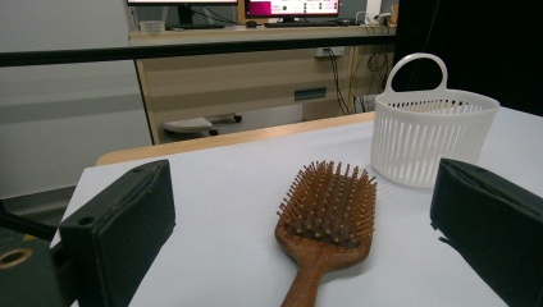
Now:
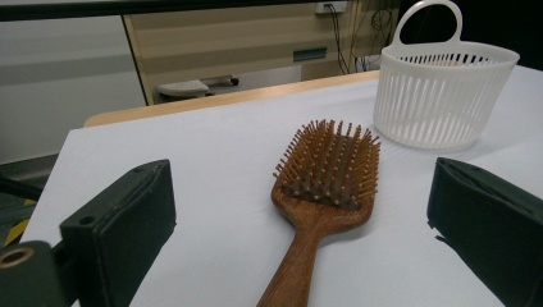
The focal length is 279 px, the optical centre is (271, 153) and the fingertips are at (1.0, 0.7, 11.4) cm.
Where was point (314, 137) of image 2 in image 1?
[315, 177]
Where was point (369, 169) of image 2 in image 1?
[366, 208]
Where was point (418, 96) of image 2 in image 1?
[410, 139]
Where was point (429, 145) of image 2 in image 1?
[424, 184]
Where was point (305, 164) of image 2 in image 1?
[306, 203]
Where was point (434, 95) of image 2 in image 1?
[425, 138]
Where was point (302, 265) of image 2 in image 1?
[305, 301]
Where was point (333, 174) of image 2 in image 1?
[333, 213]
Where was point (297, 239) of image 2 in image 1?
[300, 276]
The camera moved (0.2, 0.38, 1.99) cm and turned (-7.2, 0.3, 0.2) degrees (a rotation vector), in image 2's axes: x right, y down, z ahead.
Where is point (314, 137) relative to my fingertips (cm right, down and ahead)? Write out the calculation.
Same point in image 1: (315, 177)
Lens distortion: small
Without the rotation = (315, 177) rotated by (7.2, -0.3, -0.2) degrees = (313, 142)
Shift in y = 142 - 137 = 5 px, too small to triangulate
Depth ≈ 26.7 cm
Right of the camera = (x - centre x) * depth / focal length = (314 - 271) * 26.7 / 279 = 4.1 cm
Down from the camera = (y - centre y) * depth / focal length = (137 - 153) * 26.7 / 279 = -1.5 cm
From the fingertips = (right, down, depth) - fingertips = (4.1, -1.5, 26.7) - (1.0, 0.7, 11.4) = (3.1, -2.2, 15.3) cm
Is that point where the fingertips would close? no
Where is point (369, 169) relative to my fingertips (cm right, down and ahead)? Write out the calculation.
Same point in image 1: (366, 208)
Lens distortion: small
Without the rotation = (366, 208) rotated by (7.2, -0.3, -0.2) degrees = (363, 172)
Shift in x = 363 - 369 = -6 px, too small to triangulate
Depth ≈ 23.7 cm
Right of the camera = (x - centre x) * depth / focal length = (369 - 271) * 23.7 / 279 = 8.3 cm
Down from the camera = (y - centre y) * depth / focal length = (169 - 153) * 23.7 / 279 = 1.4 cm
From the fingertips = (right, down, depth) - fingertips = (8.3, 1.4, 23.7) - (1.0, 0.7, 11.4) = (7.3, 0.7, 12.3) cm
Is that point where the fingertips would close? no
